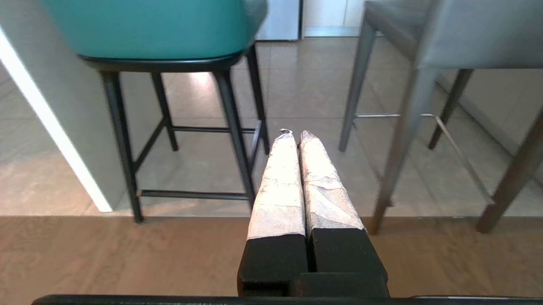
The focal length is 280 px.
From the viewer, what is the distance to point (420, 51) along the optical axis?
1.788 ft

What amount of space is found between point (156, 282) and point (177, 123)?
2.698 ft

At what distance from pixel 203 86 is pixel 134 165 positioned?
3.245 feet

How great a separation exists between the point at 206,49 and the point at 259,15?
0.213 m

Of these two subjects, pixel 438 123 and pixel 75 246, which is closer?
pixel 75 246

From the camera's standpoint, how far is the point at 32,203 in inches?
39.08

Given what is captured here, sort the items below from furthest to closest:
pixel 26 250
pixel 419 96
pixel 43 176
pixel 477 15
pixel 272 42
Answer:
1. pixel 272 42
2. pixel 43 176
3. pixel 26 250
4. pixel 419 96
5. pixel 477 15

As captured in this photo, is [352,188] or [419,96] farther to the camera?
[352,188]

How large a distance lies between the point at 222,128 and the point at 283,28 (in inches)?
57.72

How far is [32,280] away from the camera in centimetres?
78.0

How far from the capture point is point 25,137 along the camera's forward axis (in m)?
1.301

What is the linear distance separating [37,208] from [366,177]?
1215 millimetres

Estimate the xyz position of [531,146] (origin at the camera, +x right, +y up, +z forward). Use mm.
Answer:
(647, 25, 683)

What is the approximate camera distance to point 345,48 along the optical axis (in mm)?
2132

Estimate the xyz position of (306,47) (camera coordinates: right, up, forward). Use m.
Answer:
(0.265, 0.862, 2.166)

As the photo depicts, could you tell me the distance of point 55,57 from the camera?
70.6 cm

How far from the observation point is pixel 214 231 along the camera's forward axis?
2.944 ft

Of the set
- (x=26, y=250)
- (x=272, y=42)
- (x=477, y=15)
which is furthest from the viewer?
(x=272, y=42)

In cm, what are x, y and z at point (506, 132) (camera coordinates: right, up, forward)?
(94.5, 9.5, 110.4)

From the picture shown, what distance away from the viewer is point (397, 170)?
2.323 ft

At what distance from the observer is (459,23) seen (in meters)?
0.492

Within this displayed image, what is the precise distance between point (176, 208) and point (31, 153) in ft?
2.600

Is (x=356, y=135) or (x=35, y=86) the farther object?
(x=356, y=135)
